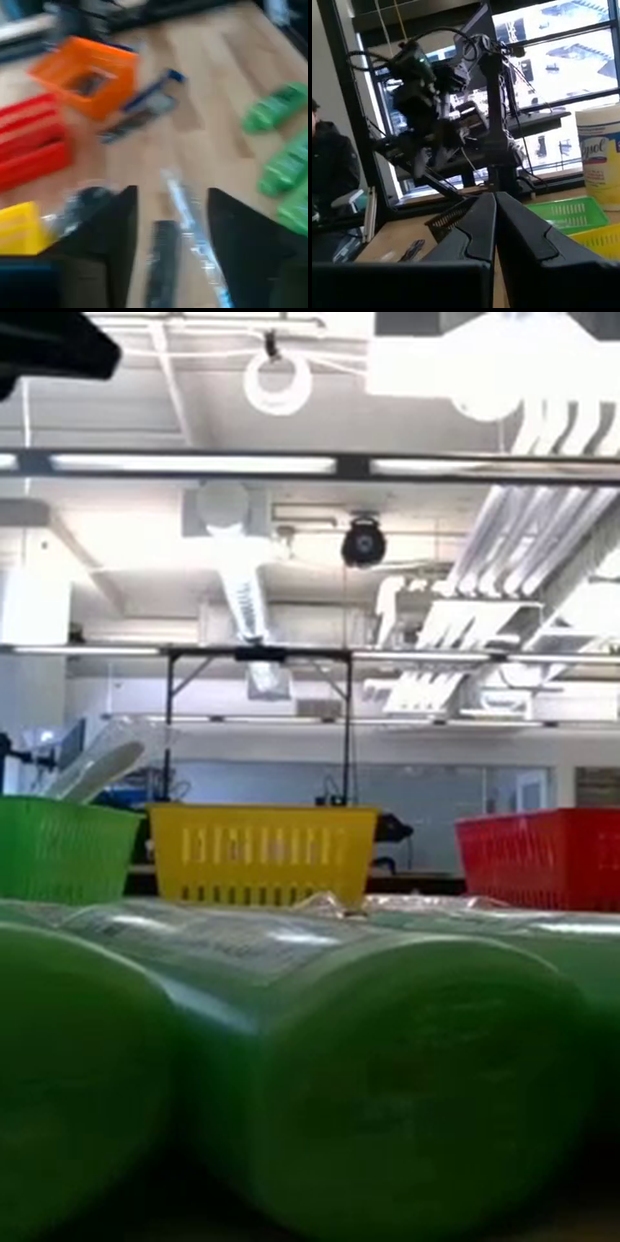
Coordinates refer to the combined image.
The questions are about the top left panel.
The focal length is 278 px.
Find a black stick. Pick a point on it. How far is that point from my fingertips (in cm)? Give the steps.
Where the fingertips would meet: at (173, 204), depth: about 11.0 cm
Black stick: at (163, 260), depth: about 29.8 cm
Ahead = object depth - fingertip depth = 29.8 - 11.0 = 18.8 cm
Right of the fingertips: about 0.7 cm
Down from the fingertips: about 9.3 cm
Total distance = sqrt(ahead^2 + right^2 + down^2) = sqrt(18.8^2 + 0.7^2 + 9.3^2) = 21.0 cm
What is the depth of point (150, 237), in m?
0.320
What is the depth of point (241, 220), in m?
0.077
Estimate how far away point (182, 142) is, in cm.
40.0
